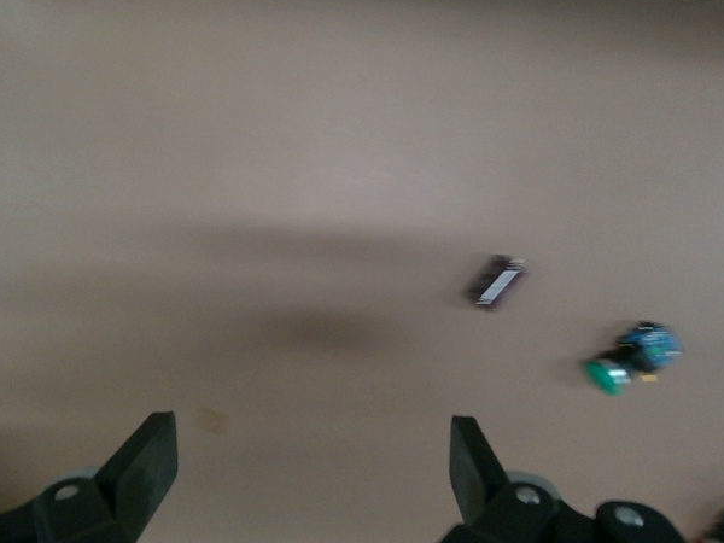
Q1. Work out how far the green-capped switch at (632, 360) is from the camera's viewpoint. Answer in cm. Answer in a sentence.
A1. It's 44.6 cm away.

Q2. is the green-capped switch at (632, 360) left of the jaws
(yes/no)
A2. no

